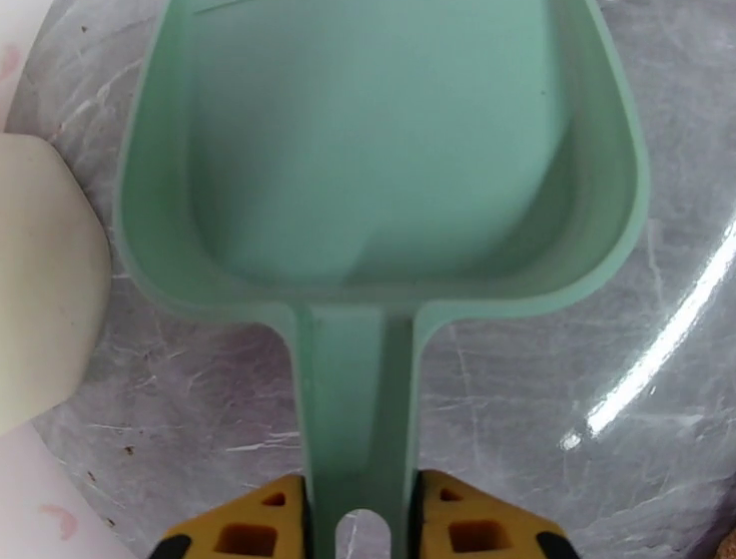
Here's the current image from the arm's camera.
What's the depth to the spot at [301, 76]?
about 11.7 cm
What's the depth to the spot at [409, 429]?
about 7.6 cm
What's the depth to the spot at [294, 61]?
about 11.8 cm
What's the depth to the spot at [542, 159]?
about 10.7 cm
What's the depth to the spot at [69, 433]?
about 30.9 cm
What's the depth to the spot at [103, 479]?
about 30.2 cm
